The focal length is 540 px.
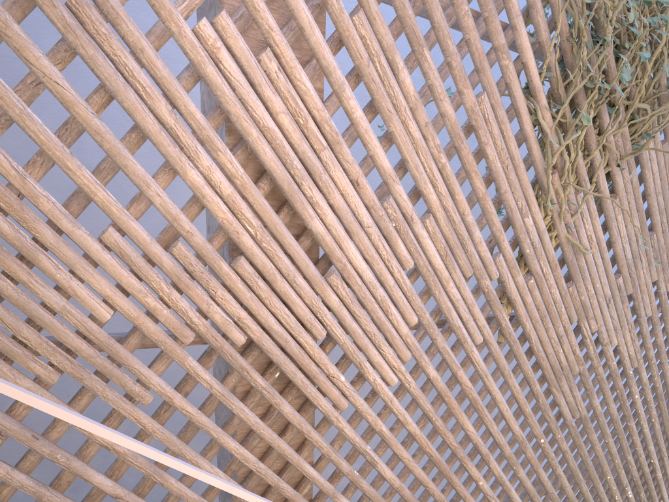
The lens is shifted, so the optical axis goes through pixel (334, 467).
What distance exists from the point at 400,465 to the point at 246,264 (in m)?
2.62

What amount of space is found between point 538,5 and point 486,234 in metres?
2.02

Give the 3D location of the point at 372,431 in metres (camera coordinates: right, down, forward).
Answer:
(0.12, -0.11, 1.64)

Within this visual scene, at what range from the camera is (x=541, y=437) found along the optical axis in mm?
2088

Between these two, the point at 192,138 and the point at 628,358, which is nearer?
the point at 192,138

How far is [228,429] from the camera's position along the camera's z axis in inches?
52.9

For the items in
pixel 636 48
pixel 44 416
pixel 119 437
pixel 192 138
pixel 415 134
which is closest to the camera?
pixel 119 437

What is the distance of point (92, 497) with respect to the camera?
120 cm

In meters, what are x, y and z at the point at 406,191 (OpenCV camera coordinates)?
(0.40, -1.53, 2.98)

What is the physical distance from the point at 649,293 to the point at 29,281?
88.7 inches

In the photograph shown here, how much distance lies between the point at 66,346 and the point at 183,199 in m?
1.75

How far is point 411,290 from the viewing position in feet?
4.78

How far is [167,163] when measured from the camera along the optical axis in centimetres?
107

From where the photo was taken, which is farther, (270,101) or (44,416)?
(44,416)

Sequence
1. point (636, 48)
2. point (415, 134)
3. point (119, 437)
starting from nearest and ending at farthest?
point (119, 437)
point (415, 134)
point (636, 48)

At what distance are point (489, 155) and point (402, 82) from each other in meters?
0.35

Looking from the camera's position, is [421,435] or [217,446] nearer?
[217,446]

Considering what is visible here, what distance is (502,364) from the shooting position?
1799 millimetres

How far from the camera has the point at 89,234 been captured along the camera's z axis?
0.98 metres

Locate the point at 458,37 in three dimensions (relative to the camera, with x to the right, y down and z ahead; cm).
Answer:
(65, -225, 281)

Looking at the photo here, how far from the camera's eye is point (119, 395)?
1107 mm

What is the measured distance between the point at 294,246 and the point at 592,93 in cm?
102

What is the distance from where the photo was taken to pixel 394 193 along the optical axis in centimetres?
133
